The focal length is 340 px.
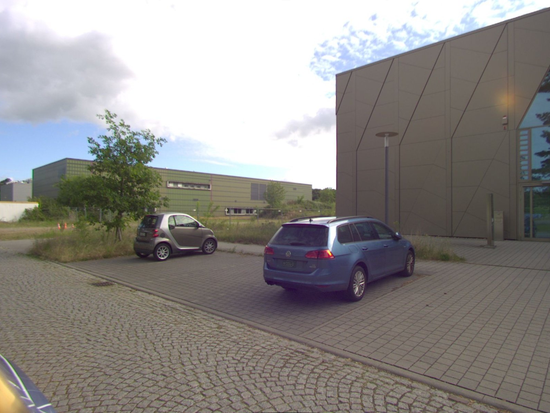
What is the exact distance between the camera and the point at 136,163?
14.9 metres

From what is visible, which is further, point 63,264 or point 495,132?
point 495,132

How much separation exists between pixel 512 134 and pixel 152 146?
1590cm

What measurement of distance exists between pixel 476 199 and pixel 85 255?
16832mm

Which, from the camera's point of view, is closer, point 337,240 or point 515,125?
point 337,240

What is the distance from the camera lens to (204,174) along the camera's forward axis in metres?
78.5

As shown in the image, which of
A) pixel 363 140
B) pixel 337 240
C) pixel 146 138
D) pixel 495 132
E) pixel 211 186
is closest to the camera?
pixel 337 240

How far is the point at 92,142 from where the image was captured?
1406cm

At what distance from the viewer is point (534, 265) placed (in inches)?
351

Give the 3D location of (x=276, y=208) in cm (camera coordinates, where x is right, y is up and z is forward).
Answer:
(43, -28, 6972)

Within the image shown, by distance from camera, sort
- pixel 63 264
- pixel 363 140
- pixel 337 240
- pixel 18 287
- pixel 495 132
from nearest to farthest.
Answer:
pixel 337 240 → pixel 18 287 → pixel 63 264 → pixel 495 132 → pixel 363 140

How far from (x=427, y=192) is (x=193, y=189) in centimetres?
6395

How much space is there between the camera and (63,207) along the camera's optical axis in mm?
46883

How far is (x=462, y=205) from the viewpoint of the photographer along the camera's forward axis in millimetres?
16560

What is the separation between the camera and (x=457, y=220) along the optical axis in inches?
658

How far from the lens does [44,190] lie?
67.9m

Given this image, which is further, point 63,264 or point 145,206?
point 145,206

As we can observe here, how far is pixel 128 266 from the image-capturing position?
10.6 meters

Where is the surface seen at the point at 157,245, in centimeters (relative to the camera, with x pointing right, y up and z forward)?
(-382, -125, 1137)

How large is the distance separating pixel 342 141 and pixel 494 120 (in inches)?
329

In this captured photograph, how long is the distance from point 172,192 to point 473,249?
66956 millimetres

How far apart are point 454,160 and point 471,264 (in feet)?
29.6

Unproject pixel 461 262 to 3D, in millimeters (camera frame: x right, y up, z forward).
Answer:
(5430, -1579, 9790)
